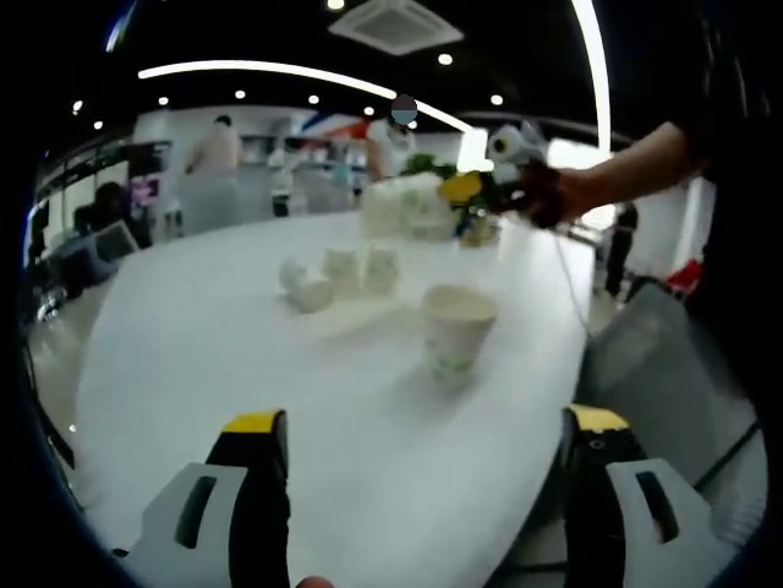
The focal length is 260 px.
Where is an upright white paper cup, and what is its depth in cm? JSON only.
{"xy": [456, 331], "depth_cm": 22.6}
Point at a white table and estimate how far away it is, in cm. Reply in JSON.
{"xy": [220, 355], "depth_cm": 24.8}
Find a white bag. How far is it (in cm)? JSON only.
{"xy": [410, 202], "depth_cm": 26.5}
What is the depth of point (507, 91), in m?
3.106
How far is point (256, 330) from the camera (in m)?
0.308
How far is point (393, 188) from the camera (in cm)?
26.2
